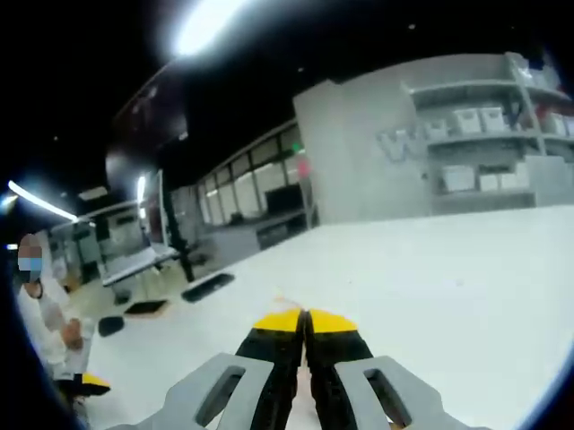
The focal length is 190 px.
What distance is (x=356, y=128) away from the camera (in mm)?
2472

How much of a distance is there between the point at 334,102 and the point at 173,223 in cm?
290.3

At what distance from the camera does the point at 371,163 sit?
246.4 centimetres

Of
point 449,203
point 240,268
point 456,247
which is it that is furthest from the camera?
point 449,203

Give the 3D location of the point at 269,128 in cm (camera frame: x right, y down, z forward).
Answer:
(-61.9, -196.0, 362.6)

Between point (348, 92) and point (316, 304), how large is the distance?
10.117ft

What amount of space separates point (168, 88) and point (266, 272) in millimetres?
685

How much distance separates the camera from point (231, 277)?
1.869ft

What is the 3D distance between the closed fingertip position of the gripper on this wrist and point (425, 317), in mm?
212

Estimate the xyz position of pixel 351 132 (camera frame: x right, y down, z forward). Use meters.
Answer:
(0.771, -1.330, 2.528)

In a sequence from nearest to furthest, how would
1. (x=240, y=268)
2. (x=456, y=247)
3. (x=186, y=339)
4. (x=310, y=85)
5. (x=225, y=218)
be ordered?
(x=186, y=339) < (x=456, y=247) < (x=240, y=268) < (x=310, y=85) < (x=225, y=218)

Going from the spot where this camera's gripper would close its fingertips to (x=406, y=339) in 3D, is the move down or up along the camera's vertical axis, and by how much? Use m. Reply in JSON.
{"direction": "down", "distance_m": 0.100}

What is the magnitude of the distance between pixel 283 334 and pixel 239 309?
334 mm

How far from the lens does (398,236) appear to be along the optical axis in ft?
2.04

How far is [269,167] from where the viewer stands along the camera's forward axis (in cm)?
381.3

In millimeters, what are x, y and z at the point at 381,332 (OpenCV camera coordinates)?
(116, 157, 217)

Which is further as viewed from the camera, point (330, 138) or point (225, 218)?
point (225, 218)

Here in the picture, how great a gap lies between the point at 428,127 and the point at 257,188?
3443 millimetres

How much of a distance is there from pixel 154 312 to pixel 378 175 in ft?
8.88

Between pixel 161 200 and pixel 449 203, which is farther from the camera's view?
pixel 449 203

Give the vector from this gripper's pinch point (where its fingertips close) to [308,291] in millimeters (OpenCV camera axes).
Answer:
(10, 98, 269)

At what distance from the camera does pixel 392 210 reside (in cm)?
236.9

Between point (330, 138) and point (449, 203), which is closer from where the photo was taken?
point (449, 203)

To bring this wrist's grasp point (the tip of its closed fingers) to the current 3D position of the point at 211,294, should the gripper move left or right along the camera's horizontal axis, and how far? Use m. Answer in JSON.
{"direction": "left", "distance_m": 0.253}

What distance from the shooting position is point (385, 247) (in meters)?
0.55

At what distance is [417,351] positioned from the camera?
0.16 m

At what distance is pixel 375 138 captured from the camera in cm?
235.5
